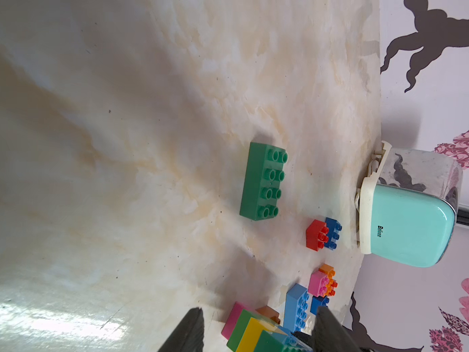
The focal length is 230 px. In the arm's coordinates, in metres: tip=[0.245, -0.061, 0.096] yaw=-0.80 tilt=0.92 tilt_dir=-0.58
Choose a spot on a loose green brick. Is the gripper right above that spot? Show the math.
Loose green brick: at (263, 185)
Spot straight below the gripper: (152, 254)
Error right in the image ≈ 0.094 m
Error up in the image ≈ 0.026 m
Image right, in the arm's axes = (cos(yaw), sin(yaw)) = (cos(-0.80), sin(-0.80)) = (0.697, -0.717)
Image up, in the arm's axes = (-sin(yaw), cos(yaw)) = (0.717, 0.697)
Move = error right × image right + error up × image up = 0.094 × (0.697, -0.717) + 0.026 × (0.717, 0.697) = (0.084, -0.049) m
New position = tip + move = (0.245, -0.061) + (0.084, -0.049) = (0.329, -0.110) m
Length of the move = √(0.084² + (-0.049)²) = 0.097 m
Lined up (within 0.02 m)? 0.097 ≥ 0.02, so no
